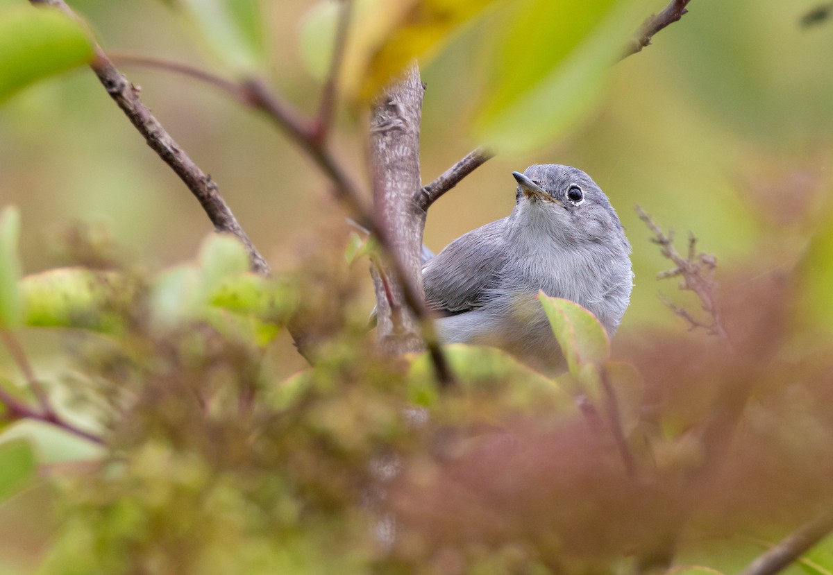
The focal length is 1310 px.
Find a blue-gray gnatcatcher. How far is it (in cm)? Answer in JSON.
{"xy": [530, 262], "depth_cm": 29.7}
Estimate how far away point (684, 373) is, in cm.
10.0
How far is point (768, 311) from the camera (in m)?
0.098
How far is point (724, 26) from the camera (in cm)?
21.9
